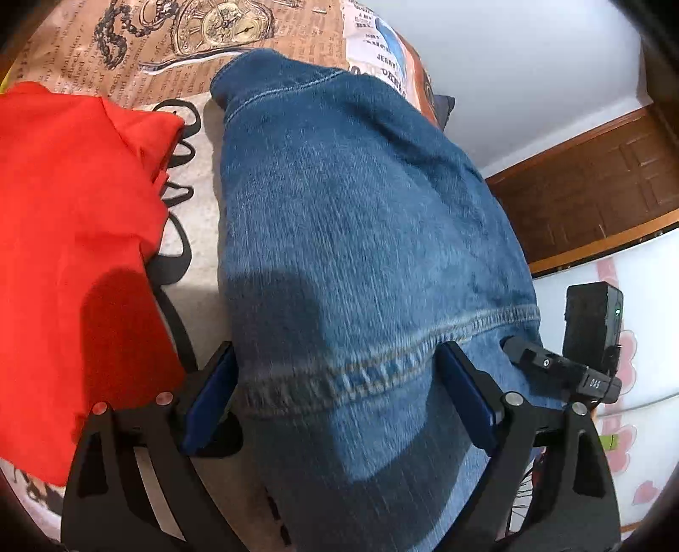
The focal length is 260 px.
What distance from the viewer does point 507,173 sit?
1.625 meters

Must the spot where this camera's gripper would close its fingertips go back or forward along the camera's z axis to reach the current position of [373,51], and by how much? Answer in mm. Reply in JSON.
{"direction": "forward", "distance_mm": 90}

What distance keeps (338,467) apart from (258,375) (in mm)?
46

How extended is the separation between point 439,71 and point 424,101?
41.72 inches

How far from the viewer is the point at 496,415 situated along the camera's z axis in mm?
61

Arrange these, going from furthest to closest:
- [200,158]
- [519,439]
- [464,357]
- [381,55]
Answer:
1. [381,55]
2. [200,158]
3. [464,357]
4. [519,439]

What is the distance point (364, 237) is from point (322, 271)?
2.0 centimetres

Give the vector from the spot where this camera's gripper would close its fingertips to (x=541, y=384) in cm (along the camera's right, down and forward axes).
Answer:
(14.6, 4.5, 0.2)

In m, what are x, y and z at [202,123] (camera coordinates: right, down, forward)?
(-0.097, -0.106, 0.143)

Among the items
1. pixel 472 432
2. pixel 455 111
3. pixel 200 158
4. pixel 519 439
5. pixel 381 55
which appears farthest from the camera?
pixel 455 111

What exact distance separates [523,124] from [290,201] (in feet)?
6.526

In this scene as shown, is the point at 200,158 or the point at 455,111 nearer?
the point at 200,158

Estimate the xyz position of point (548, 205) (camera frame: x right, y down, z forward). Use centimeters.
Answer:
(146.2, -47.8, 134.4)

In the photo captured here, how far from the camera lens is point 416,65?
30.8cm

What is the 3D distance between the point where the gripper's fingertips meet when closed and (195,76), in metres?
0.238

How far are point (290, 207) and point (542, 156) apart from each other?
2.161 meters

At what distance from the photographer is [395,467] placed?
0.251 feet

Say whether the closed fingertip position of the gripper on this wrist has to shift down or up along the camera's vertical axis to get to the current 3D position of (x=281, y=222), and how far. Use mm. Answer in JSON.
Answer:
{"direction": "up", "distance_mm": 55}

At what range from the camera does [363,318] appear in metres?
0.090

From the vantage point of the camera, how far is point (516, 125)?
1265mm

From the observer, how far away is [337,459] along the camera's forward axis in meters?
0.077

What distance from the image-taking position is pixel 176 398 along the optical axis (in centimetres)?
6.6

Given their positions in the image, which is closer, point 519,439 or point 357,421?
point 519,439

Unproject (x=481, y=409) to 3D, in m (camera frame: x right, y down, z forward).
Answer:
(0.046, 0.044, 0.067)

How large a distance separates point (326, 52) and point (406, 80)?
0.125m

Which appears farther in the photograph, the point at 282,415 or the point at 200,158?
the point at 200,158

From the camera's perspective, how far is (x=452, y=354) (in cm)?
9.4
